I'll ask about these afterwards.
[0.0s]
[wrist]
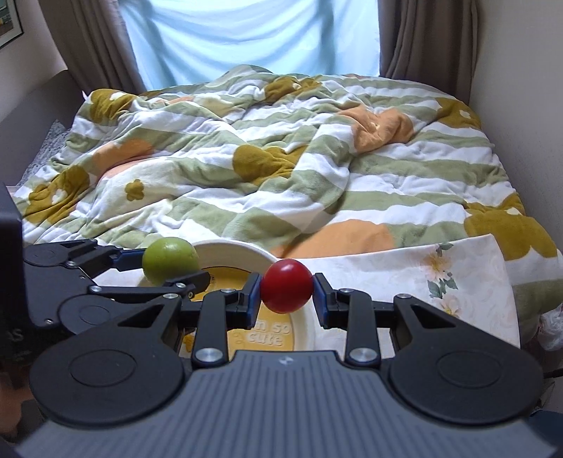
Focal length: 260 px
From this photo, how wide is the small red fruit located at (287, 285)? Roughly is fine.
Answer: 3 centimeters.
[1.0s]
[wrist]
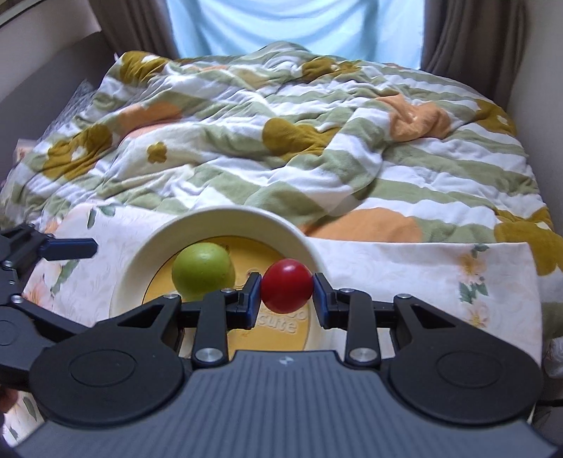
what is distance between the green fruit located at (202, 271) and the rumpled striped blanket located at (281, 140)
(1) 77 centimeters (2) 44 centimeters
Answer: 2
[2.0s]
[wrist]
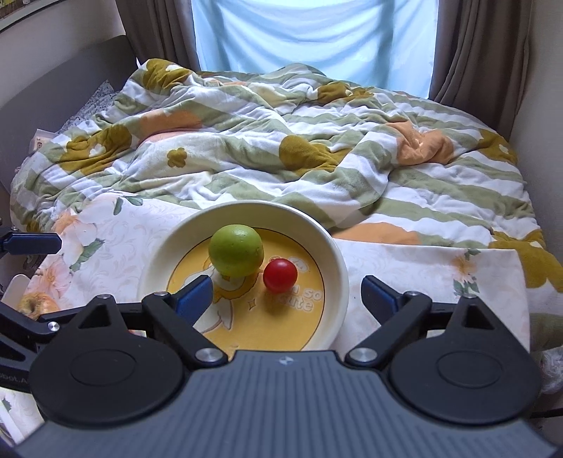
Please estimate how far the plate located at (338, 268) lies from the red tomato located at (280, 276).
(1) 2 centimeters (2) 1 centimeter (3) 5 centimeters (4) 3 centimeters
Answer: 3
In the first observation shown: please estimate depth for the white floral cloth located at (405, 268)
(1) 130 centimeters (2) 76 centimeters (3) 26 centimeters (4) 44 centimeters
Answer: 3
